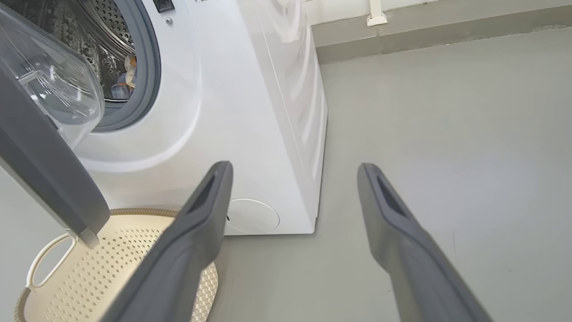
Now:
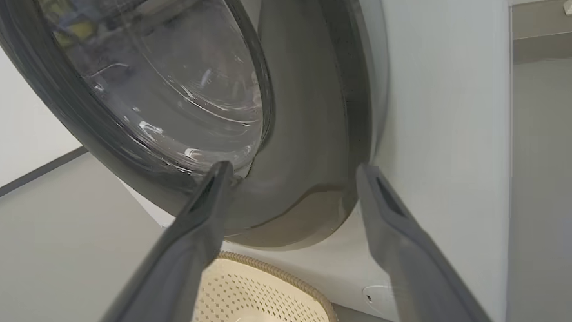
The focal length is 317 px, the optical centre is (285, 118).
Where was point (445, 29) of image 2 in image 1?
[216, 17]
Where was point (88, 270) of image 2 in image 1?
out of view
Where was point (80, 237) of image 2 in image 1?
out of view
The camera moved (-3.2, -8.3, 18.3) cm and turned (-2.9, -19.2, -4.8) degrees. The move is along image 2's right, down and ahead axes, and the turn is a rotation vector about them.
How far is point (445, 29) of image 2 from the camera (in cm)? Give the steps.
Match in image 1: (216, 17)
Lens distortion: small
Without the rotation = (216, 17) rotated by (2.9, 19.2, 4.8) degrees = (333, -1)
Disparity in x = 333 - 445 = -112 px
Pixels from centre = 333 - 285 = 48 px
Depth = (focal length · move right - pixels from centre · move ahead) / disparity = (317 · (-3.2) - 48 · 18.3) / (-112) = (-1014.4 - 878.4) / (-112) = -1892.8 / (-112) = 16.9 cm
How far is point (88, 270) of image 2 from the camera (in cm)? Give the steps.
Match in image 1: out of view, so can't triangulate
Depth by eye ≈ 79.1 cm
